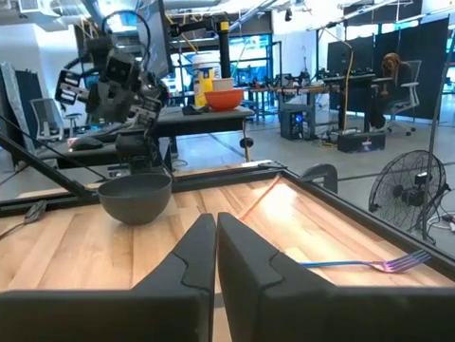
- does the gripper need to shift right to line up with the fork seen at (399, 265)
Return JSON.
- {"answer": true}
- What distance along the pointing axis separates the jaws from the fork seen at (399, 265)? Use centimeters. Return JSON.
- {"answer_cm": 23.9}
